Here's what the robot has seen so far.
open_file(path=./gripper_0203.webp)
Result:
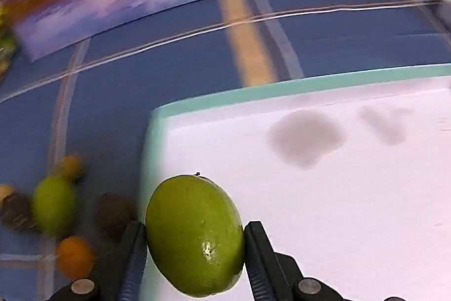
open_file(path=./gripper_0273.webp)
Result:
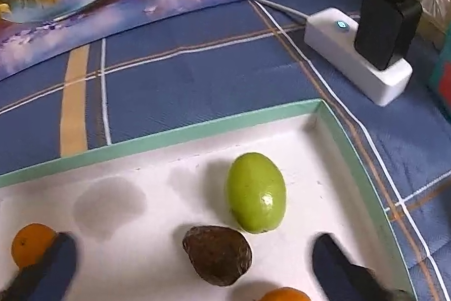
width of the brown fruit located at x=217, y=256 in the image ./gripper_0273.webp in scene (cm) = 3.4
